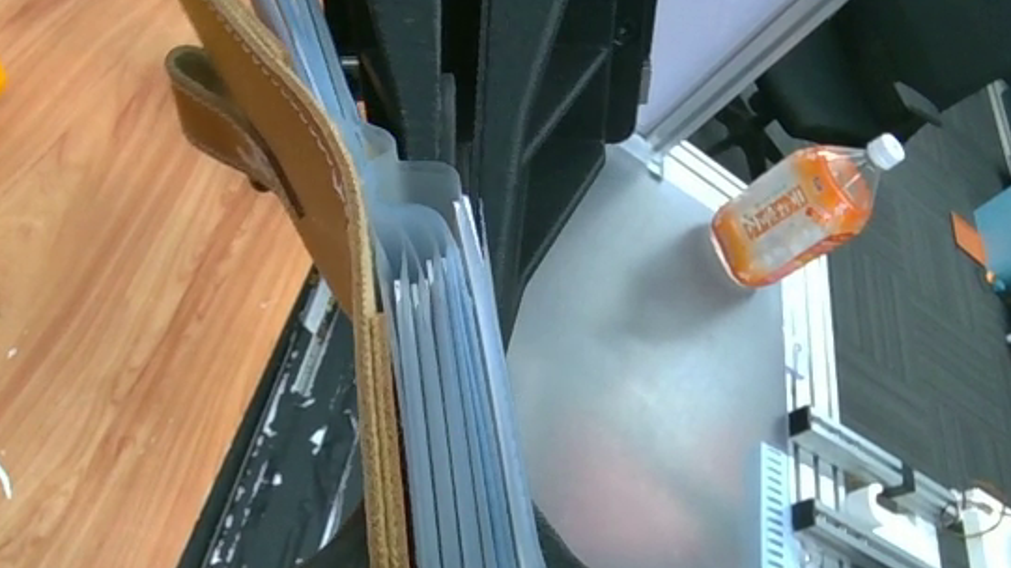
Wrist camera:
The real-world width of the orange bottle is close to 4.1 inches.
